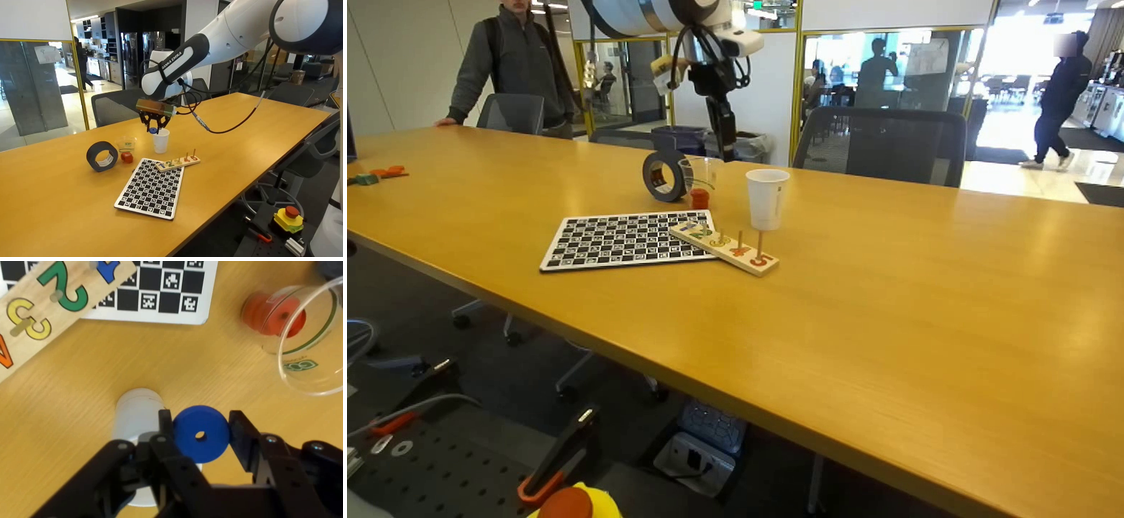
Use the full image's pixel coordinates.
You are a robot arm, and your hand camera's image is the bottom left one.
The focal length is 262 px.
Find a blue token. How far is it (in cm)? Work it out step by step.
Location: (201, 421)
Edge pixels: (196, 405), (208, 462)
Size in the image = sqrt((208 - 196)**2 + (462 - 405)**2) = 58 px
True size ~ 3.7 cm
Depth = focal length * true size / size in the image = 262 * 3.7 / 58 = 16.7 cm
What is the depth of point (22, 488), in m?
0.357
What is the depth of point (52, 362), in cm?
27.9
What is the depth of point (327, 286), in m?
0.176
